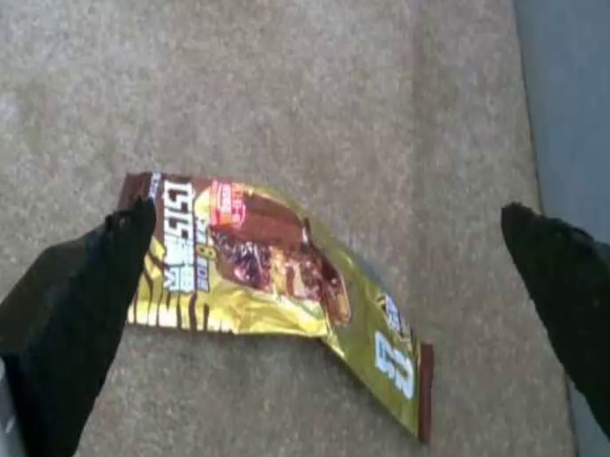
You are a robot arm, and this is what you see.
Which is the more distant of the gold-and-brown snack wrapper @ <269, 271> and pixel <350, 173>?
Pixel <350, 173>, I'd say.
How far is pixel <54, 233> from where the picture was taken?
I'd say 23.6 cm.
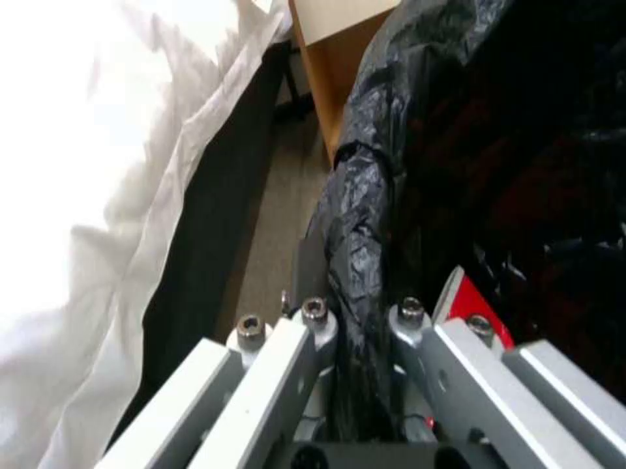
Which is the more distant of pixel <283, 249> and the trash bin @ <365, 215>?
Pixel <283, 249>, I'd say.
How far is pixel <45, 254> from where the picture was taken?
I'd say 17.8 cm.
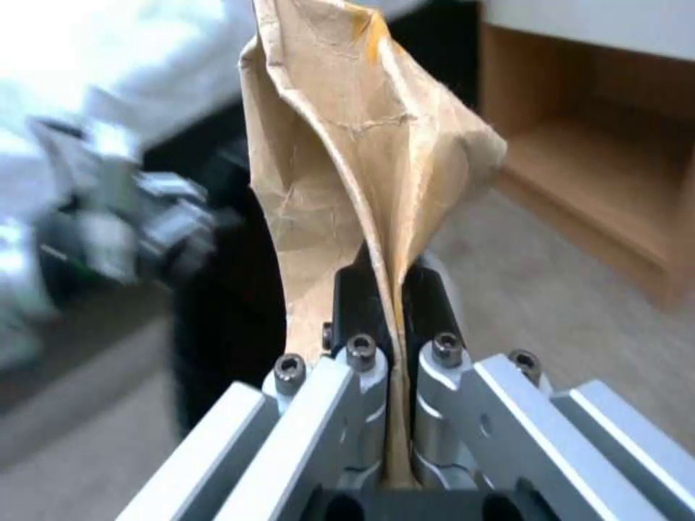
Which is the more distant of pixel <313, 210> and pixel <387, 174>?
Pixel <313, 210>, I'd say.
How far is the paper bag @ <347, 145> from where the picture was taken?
I'd say 12.2 cm.
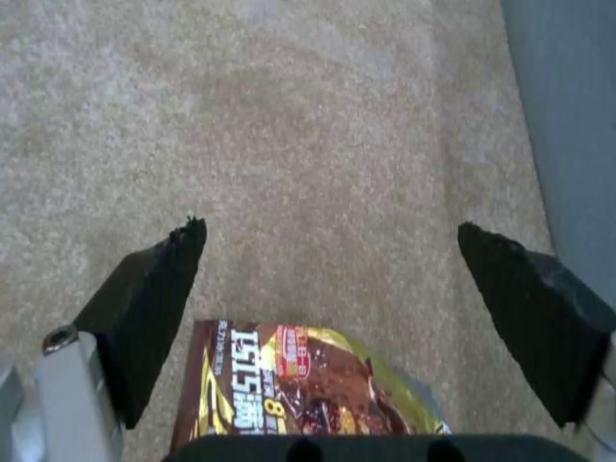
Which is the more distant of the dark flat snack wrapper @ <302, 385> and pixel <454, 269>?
Pixel <454, 269>, I'd say.
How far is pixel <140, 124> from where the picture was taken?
I'd say 24.9 cm.
